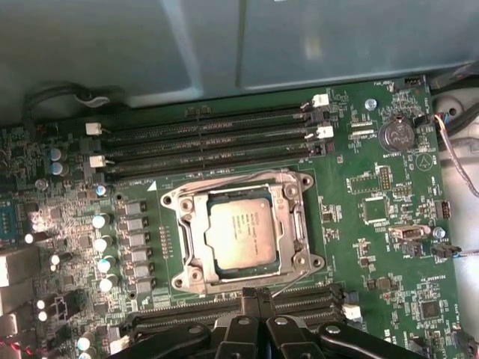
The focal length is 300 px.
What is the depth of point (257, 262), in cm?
19.1
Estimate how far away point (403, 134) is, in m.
0.20
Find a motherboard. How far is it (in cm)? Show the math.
Pixel: (304, 194)
Edges: (39, 261), (450, 216)
Apparent size = sqrt((450 - 39)**2 + (261 - 216)**2) = 413 px
Real size ~ 27.8 cm
Distance from the camera = focal length * real size / apparent size = 300 * 27.8 / 413 = 20.2 cm
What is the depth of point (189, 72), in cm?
16.1
